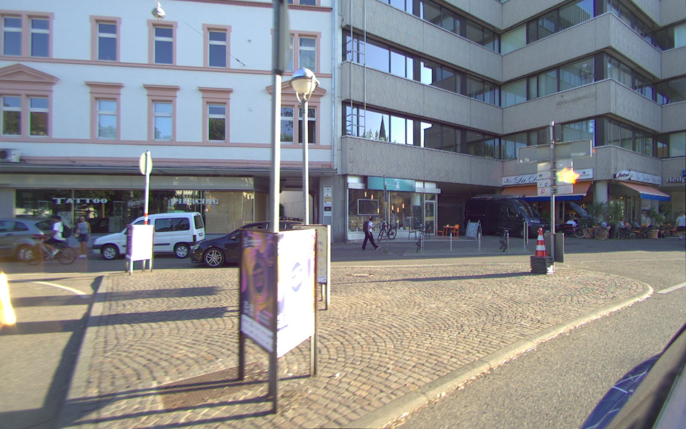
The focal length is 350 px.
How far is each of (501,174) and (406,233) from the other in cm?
1041

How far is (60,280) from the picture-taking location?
855cm

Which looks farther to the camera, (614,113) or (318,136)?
(614,113)

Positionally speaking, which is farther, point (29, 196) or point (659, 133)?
point (659, 133)

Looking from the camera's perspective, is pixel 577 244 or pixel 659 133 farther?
pixel 659 133

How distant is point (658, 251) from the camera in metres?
15.1

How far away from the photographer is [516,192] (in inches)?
933

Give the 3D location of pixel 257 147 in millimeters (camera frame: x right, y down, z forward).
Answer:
(-4298, -3184, 18797)

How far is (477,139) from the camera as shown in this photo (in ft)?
98.1

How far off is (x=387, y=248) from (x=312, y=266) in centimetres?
625

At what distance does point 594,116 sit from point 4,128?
33.6 metres

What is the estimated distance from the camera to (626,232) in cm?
2509

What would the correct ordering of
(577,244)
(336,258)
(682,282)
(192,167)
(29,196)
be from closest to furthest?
(682,282) < (336,258) < (192,167) < (577,244) < (29,196)

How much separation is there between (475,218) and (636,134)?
1236cm

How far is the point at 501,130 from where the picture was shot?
26.9 m

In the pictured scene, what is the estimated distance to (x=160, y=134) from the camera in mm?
18412

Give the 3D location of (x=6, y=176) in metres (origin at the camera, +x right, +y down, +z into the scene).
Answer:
(-15.94, -1.57, 17.03)

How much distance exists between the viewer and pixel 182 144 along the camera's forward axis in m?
18.3

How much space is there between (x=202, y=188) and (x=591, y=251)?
18.4 metres

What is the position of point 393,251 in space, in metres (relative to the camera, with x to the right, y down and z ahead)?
(2.47, 1.77, 15.77)

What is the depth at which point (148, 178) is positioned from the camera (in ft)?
31.7

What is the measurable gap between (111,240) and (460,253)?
1417 cm

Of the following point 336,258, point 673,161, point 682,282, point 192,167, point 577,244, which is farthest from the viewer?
point 673,161
